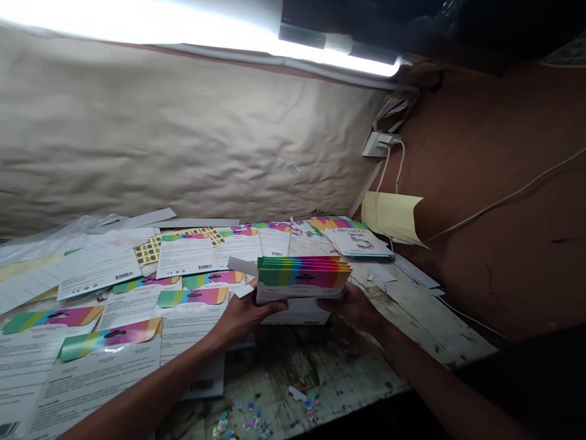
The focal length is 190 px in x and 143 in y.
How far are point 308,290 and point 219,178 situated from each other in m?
0.439

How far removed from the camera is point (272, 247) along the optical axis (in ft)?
1.908

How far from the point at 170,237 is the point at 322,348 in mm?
527

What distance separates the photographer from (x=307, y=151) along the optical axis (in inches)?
21.90

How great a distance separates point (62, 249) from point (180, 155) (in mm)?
442

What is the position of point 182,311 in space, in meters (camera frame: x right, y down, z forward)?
(-0.208, 0.230, 0.339)

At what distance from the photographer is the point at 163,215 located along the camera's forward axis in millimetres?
535

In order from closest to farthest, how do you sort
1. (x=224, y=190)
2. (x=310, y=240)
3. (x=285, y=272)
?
1. (x=285, y=272)
2. (x=224, y=190)
3. (x=310, y=240)

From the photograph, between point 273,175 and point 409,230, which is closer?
point 409,230

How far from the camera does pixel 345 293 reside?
1.133 feet

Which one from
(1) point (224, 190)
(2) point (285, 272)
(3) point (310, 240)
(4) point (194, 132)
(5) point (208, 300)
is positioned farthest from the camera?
(3) point (310, 240)

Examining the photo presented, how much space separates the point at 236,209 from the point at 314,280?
1.421ft

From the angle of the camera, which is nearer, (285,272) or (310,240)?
(285,272)

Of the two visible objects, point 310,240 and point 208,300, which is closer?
point 208,300

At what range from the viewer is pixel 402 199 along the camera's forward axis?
0.494 metres

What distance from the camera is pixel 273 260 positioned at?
29.1 cm

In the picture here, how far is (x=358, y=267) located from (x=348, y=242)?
0.101 meters

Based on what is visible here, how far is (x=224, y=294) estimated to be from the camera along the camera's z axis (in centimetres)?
38.6

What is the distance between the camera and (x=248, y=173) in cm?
54.1

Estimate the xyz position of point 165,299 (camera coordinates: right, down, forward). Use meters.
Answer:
(-0.253, 0.209, 0.354)

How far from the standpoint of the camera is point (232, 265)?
0.388 m

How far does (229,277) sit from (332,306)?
245mm

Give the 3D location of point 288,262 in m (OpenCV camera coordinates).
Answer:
(-0.008, 0.086, 0.295)
